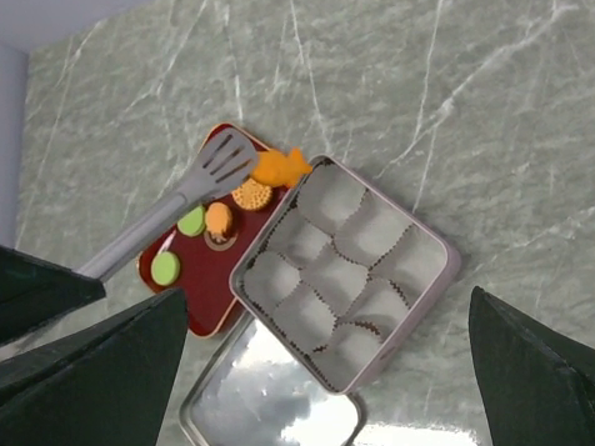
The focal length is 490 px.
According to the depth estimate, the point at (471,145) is 0.48 m from the camera.
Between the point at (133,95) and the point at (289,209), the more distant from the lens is the point at (133,95).
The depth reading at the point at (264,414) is 0.56 m.
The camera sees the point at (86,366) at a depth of 0.10 m.
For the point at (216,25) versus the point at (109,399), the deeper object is the point at (216,25).
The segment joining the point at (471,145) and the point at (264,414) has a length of 0.37 m.
